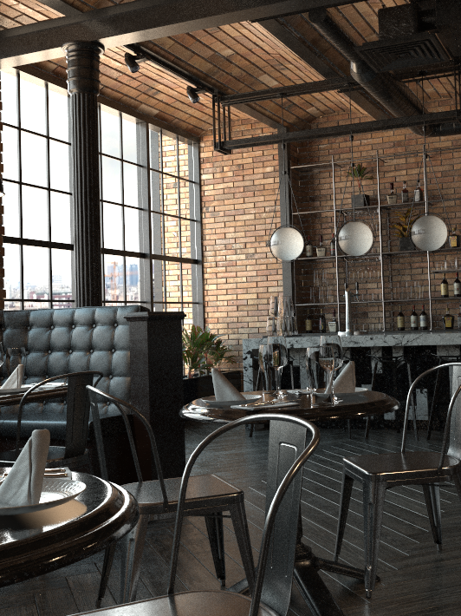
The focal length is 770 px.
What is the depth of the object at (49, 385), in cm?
413.8
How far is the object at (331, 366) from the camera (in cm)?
289.7
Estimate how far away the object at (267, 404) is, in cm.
278.7
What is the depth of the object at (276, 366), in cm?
318.1
